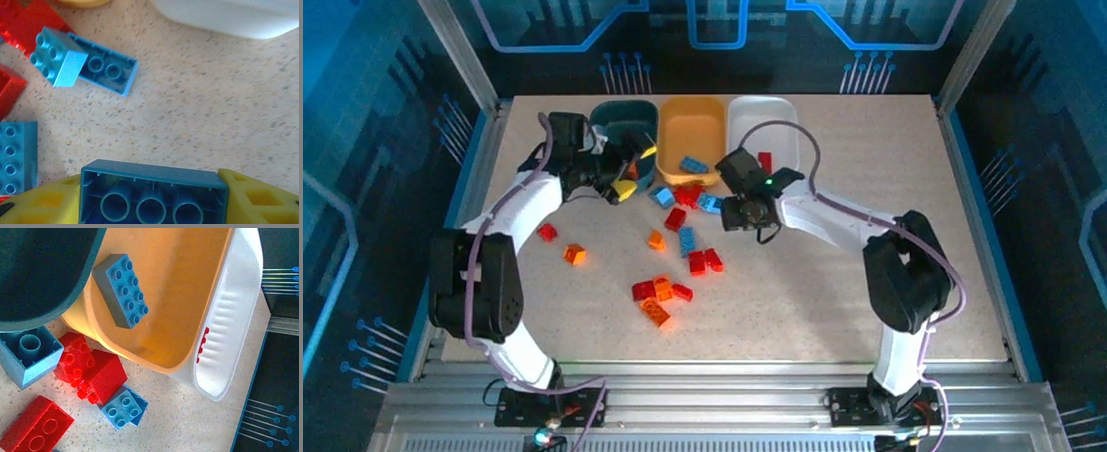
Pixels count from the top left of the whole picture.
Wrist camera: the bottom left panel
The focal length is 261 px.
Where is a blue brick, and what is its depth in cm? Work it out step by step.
Pixel: (120, 290)
Edge pixels: (107, 258), (138, 323)
Span in pixels = sqrt((138 - 107)^2 + (323 - 258)^2) = 72 px
Physical span: about 6.6 cm
Depth = focal length * physical span / span in pixels = 261 * 6.6 / 72 = 23.9 cm
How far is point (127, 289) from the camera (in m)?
0.238
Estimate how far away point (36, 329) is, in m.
0.183
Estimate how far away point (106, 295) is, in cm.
24.1
